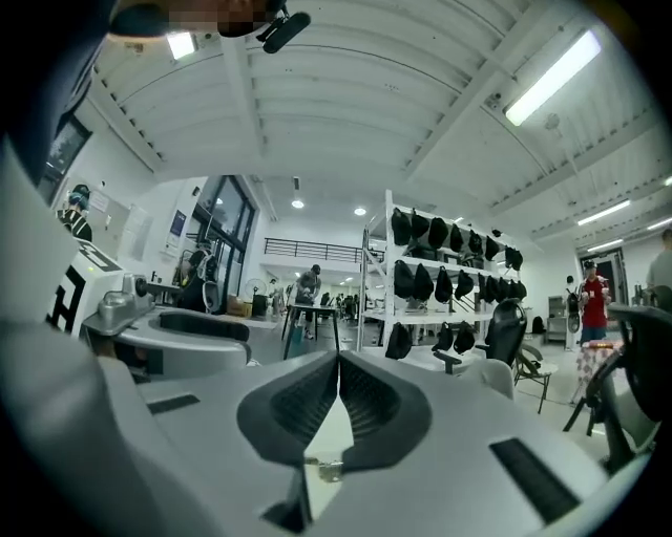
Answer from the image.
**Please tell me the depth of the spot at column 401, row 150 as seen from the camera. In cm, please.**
Roughly 162.4 cm from the viewpoint.

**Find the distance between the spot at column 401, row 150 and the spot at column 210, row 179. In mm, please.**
Looks like 4649 mm.

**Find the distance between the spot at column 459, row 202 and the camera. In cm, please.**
Roughly 220.1 cm.

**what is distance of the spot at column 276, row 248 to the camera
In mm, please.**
Its depth is about 6362 mm.

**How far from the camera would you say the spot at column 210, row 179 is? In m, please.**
I'd say 3.246 m.

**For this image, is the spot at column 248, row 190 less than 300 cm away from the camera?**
No.

